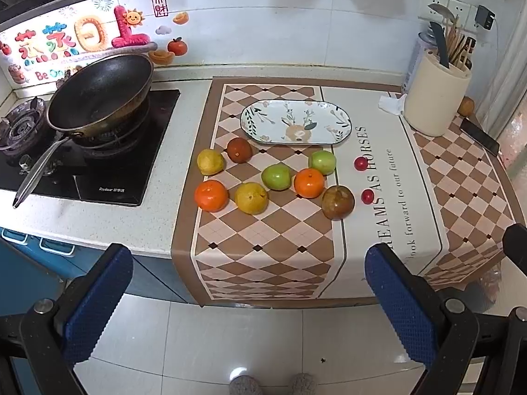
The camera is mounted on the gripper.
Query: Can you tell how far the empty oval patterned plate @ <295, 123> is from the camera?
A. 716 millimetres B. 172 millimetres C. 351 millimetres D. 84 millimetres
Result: A.
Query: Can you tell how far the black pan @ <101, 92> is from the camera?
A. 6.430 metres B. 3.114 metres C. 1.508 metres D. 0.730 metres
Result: D.
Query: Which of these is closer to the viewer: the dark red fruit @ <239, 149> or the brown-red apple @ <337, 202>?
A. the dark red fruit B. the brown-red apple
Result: B.
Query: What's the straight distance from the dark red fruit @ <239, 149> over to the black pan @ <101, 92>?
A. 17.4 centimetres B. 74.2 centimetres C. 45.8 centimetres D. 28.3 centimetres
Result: C.
